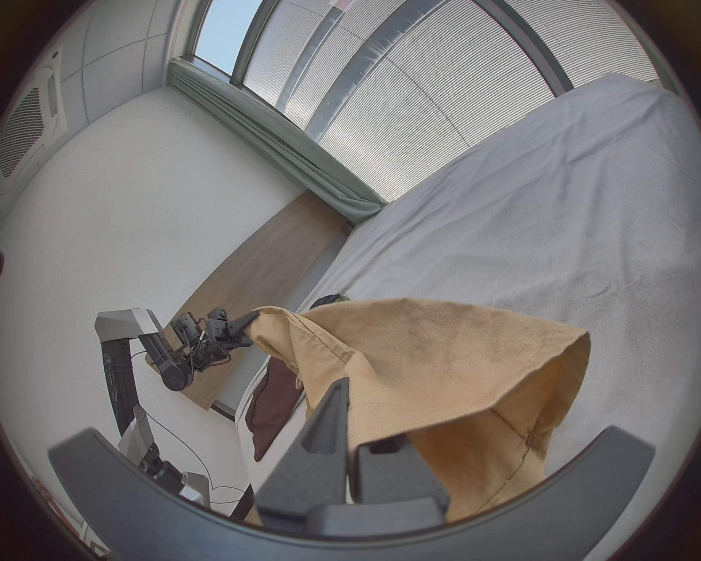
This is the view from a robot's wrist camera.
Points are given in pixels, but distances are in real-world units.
<question>Quick check: how far is the point at (204, 411) from the point at (282, 392)? Roughly is fine.</question>
<answer>Best guess: 618 mm.</answer>
<question>What distance is the point at (213, 127) from the camera at? Roughly is fine.</question>
<answer>Looks like 1065 mm.</answer>
<question>how far away is the point at (282, 392) from the camera in this shot
Roughly is fine.</question>
<answer>The camera is 426 mm from the point at (282, 392).</answer>
<question>How far is the point at (318, 283) away from the point at (213, 127)? Roughly is fine.</question>
<answer>Just about 1596 mm.</answer>
<question>Would you say the point at (204, 411) or the point at (261, 209) is farther from the camera?</question>
<answer>The point at (261, 209) is further away.</answer>
<question>The point at (380, 204) and the point at (261, 209): distance? Roughly is fine.</question>
<answer>Looks like 807 mm.</answer>
<question>From the camera, how far is the point at (318, 283)? Roughly is fine.</question>
<answer>The point at (318, 283) sits about 1036 mm away.</answer>
